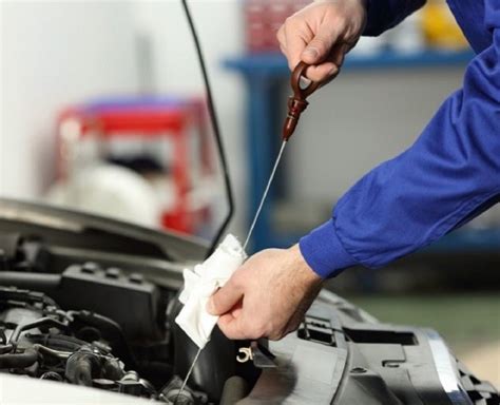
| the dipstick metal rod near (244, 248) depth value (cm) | 255 |
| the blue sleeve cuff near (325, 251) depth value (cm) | 242 |
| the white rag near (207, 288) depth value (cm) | 248 |
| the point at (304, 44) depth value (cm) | 272 |
